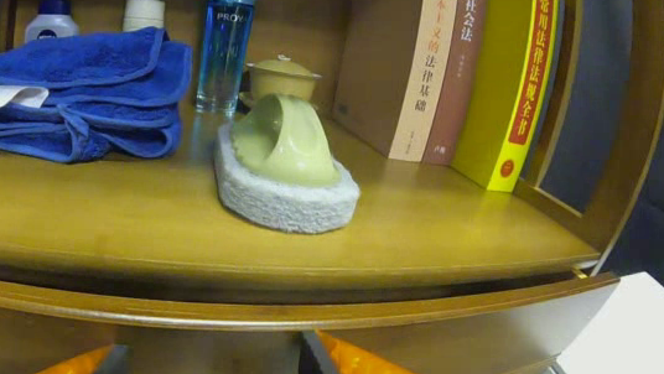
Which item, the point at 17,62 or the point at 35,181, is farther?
the point at 17,62

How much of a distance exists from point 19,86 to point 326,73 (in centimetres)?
38.6

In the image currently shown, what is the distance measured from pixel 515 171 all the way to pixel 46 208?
0.388 meters

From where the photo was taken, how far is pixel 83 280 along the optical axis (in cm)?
13.7

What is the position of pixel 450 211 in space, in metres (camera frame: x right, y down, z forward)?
(0.088, 0.020, 0.289)

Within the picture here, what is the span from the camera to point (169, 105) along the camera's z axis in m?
0.245

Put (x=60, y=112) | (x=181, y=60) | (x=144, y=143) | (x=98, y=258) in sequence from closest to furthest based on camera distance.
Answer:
(x=98, y=258) → (x=60, y=112) → (x=144, y=143) → (x=181, y=60)

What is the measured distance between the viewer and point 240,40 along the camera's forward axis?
1.334 feet

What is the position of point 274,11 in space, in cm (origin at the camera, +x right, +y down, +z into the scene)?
(-5.7, -24.6, 45.4)

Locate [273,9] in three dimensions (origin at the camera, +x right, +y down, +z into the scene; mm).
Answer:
(-58, -250, 452)

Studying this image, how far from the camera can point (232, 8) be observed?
378 mm

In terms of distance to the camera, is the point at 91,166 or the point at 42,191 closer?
the point at 42,191

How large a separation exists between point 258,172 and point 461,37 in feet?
0.934

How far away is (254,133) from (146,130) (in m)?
0.072

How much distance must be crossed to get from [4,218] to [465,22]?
0.413 metres

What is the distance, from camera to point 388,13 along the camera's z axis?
39.9 cm

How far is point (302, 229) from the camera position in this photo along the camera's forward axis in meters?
0.201

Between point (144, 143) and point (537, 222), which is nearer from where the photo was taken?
point (144, 143)

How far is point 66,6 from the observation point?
33.3cm

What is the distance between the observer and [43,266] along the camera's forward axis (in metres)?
0.129

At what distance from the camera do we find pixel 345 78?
49.7 centimetres

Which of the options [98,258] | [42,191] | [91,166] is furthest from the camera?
[91,166]

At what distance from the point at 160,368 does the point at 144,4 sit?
0.408 m
